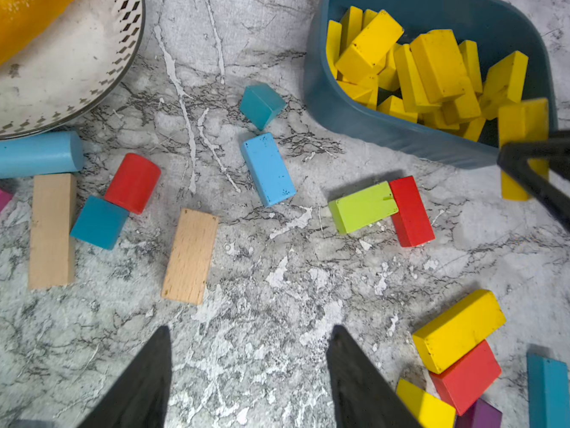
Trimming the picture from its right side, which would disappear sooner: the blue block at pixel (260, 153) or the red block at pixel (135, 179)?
the blue block
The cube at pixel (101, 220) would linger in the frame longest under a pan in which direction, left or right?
left
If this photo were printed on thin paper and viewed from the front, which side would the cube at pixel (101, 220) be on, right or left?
left
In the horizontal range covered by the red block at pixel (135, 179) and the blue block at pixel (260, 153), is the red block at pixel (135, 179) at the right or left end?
left
